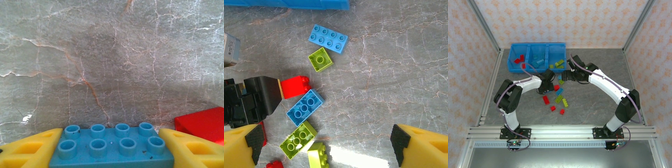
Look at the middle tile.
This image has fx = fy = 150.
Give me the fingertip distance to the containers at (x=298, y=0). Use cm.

approx. 22.2 cm

